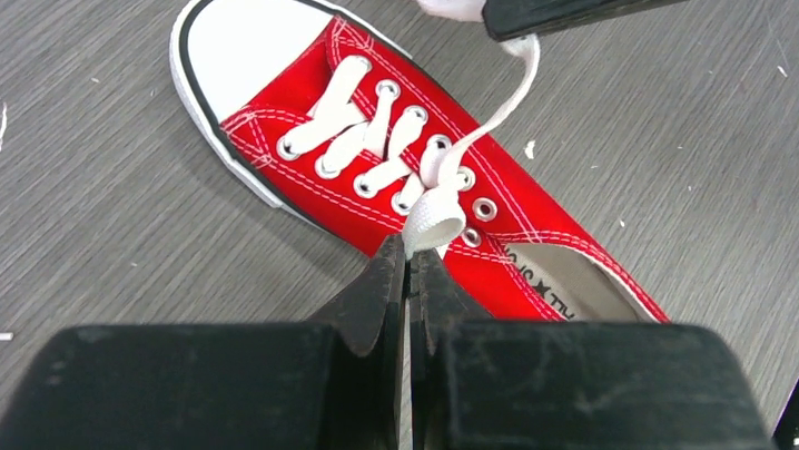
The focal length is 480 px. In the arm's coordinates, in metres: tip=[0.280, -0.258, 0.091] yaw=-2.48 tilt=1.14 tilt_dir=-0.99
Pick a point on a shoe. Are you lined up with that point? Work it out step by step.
Shoe: pixel (329, 123)
Going straight down, the gripper lands at: (403, 247)
Error right in the image ~ -0.024 m
Error up in the image ~ 0.050 m
Image right, in the arm's axes = (cos(yaw), sin(yaw)) = (cos(-2.48), sin(-2.48)) = (-0.789, -0.614)
Image up, in the arm's axes = (-sin(yaw), cos(yaw)) = (0.614, -0.789)
Move = error right * image right + error up * image up = -0.024 * (-0.789, -0.614) + 0.050 * (0.614, -0.789) = (0.050, -0.025) m
New position = tip + move = (0.280, -0.258) + (0.050, -0.025) = (0.330, -0.283) m
Length of the move = sqrt(0.050**2 + (-0.025)**2) = 0.056 m
Lined up (within 0.02 m)? 0.056 >= 0.02, so no
